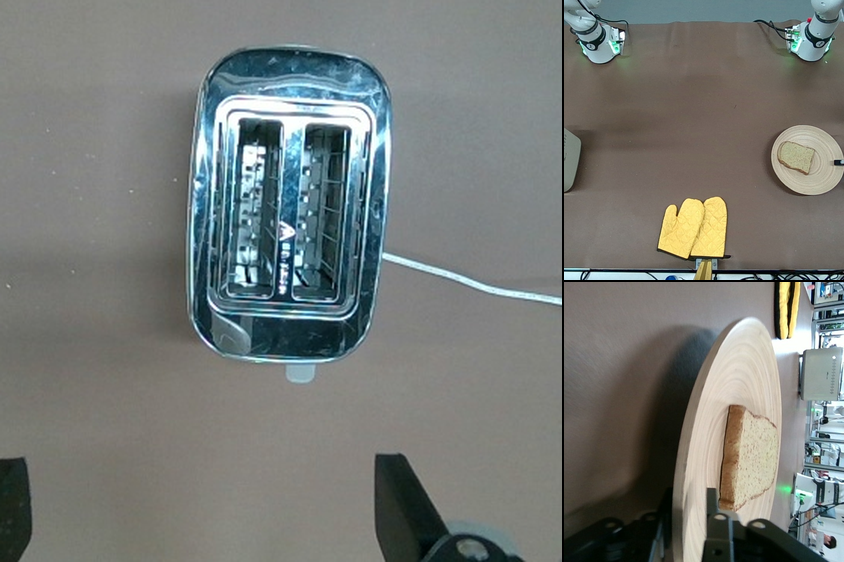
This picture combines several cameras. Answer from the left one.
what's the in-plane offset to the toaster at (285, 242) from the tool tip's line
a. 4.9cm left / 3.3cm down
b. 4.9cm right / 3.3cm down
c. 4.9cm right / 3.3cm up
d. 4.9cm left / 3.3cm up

c.

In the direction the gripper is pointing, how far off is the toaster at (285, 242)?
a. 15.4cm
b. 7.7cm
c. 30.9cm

c.

